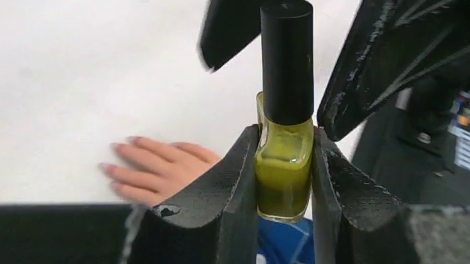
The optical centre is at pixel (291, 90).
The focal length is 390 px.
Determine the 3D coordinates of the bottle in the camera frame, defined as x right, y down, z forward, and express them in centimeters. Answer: (-0.2, 0.3, 11.3)
